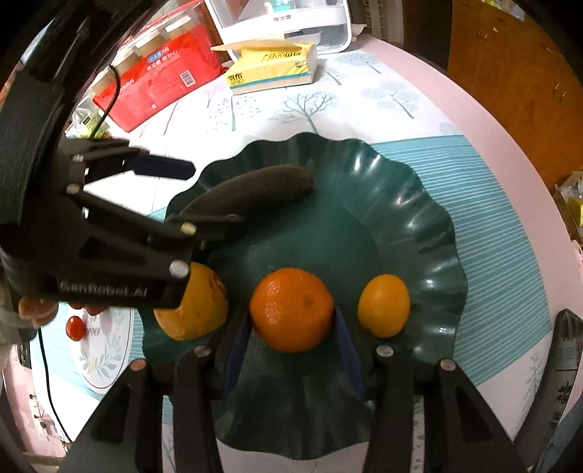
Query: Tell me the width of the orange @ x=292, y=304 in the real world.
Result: approximately 4cm
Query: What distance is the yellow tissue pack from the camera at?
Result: approximately 23cm
